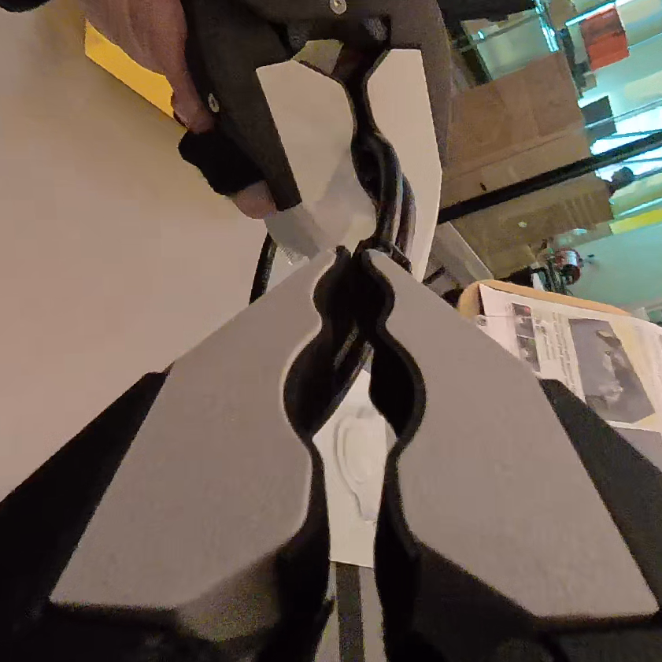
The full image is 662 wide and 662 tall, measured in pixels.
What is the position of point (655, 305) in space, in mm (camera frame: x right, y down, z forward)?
(2121, -174, 4054)

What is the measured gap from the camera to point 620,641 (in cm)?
6.1

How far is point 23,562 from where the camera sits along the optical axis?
0.07 m

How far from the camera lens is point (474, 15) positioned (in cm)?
152.4

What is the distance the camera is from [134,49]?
229mm

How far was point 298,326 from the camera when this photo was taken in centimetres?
10.6

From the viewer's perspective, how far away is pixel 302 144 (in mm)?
191

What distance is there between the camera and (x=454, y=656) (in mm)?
73

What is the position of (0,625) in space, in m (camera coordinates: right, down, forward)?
(-0.032, 0.029, 0.064)

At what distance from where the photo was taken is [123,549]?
7.1cm

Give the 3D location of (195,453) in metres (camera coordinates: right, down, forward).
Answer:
(-0.017, 0.016, 0.083)

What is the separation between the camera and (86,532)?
0.07m

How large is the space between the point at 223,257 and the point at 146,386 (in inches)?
19.92
